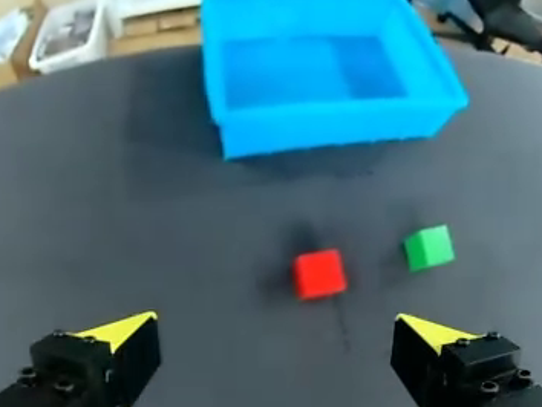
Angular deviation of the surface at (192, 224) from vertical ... 90°
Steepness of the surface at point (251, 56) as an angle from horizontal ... 3°
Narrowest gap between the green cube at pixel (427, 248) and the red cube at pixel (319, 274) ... 68 millimeters
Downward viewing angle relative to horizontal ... 69°
